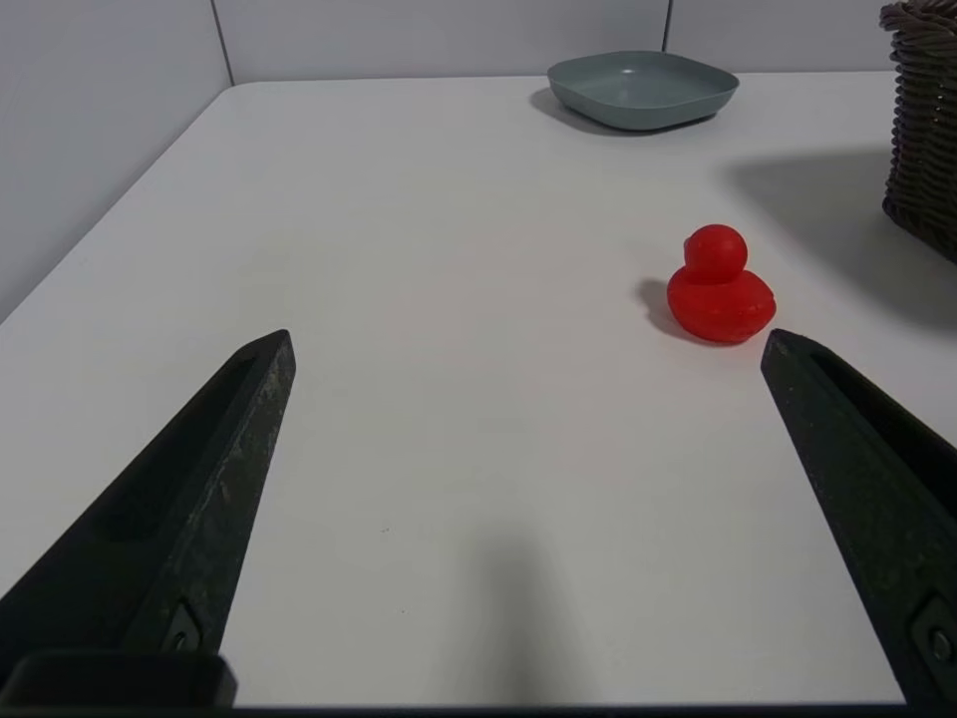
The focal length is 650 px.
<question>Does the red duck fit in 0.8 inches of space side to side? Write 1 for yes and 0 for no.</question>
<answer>0</answer>
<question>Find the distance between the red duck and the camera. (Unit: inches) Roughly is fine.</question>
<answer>12 inches</answer>
